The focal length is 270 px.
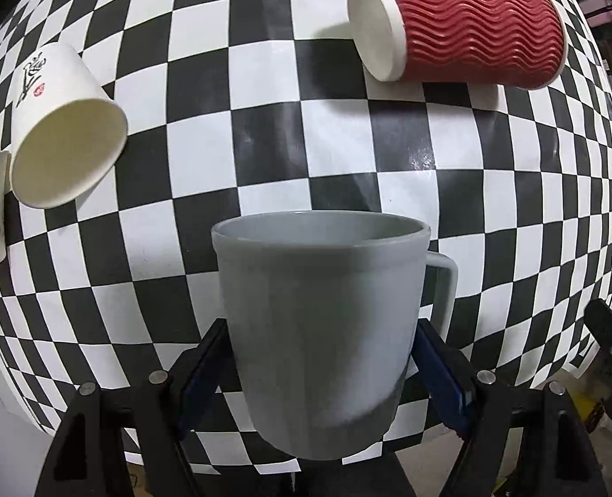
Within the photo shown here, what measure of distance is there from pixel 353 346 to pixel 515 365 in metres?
0.239

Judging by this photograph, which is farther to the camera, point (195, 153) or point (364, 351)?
point (195, 153)

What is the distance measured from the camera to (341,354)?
0.078 meters

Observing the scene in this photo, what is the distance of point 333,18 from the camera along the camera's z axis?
0.125 meters

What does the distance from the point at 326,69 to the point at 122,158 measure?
13.3 centimetres

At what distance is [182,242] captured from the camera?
14.5 cm

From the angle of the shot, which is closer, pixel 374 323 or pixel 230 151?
pixel 374 323

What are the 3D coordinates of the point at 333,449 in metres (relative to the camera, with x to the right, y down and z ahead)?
(0.010, 0.084, 0.091)

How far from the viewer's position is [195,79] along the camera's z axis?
0.127 m

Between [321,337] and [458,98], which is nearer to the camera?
[321,337]

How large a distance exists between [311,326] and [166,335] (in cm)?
12.8

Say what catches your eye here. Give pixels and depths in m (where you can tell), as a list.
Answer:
- grey plastic mug (319,324): 0.074 m
- white paper cup (61,124)
- checkered table (274,146): 0.140 m
- red ribbed paper cup (456,26)

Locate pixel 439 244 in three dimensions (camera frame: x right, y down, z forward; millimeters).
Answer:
(84, -2, 159)

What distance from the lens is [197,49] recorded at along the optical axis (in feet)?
0.403

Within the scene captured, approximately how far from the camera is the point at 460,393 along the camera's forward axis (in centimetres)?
6.4

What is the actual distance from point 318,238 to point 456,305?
0.378ft

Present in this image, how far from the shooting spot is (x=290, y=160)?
14.2 cm

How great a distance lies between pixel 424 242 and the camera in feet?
0.264
